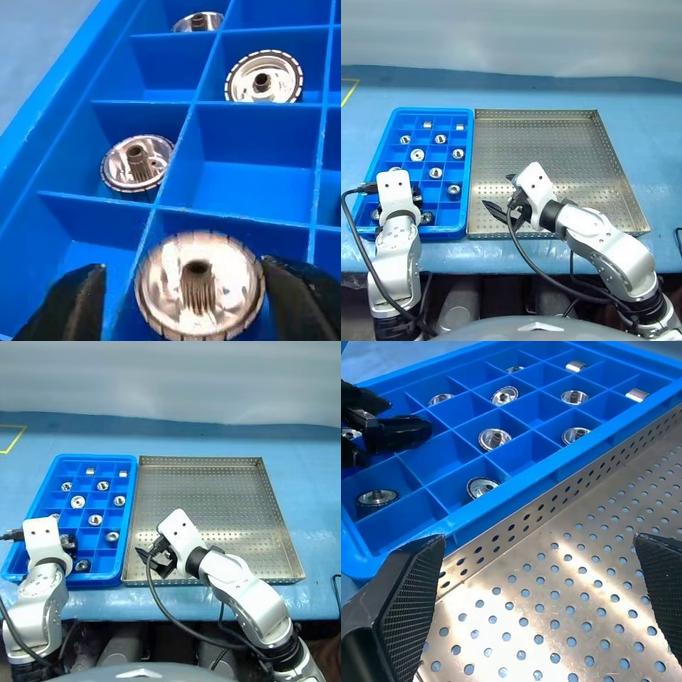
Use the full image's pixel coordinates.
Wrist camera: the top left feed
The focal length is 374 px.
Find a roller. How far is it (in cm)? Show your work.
Location: (198, 286)
Edges: (135, 288), (264, 288)
Size in pixels = 264 - 135 = 129 px
True size: about 4.0 cm
Distance from the camera = focal length * true size / size in pixels = 374 * 4.0 / 129 = 11.6 cm
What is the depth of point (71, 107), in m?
0.173
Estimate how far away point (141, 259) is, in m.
0.131
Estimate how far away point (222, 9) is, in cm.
23.0
